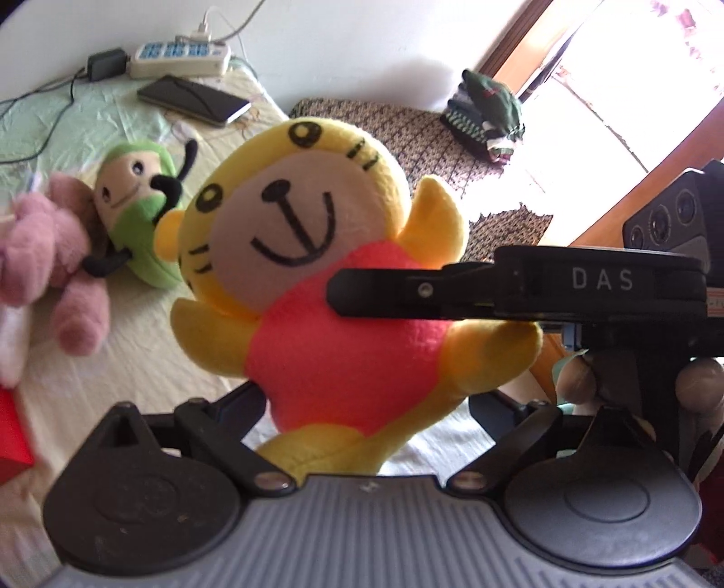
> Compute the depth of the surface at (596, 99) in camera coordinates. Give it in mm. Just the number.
1411
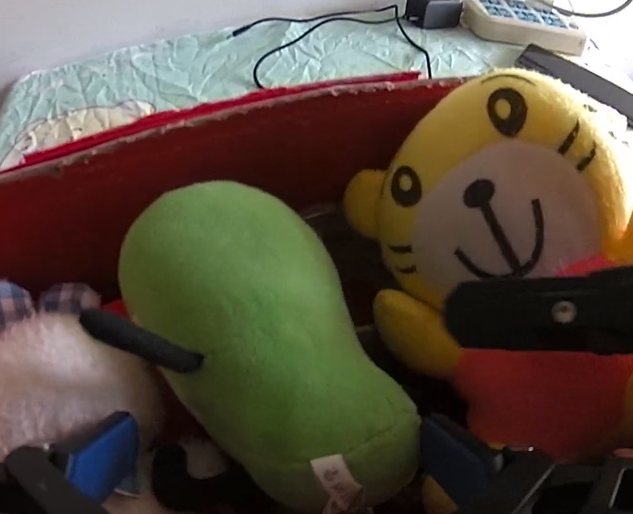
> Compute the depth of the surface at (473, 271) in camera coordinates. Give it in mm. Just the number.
176
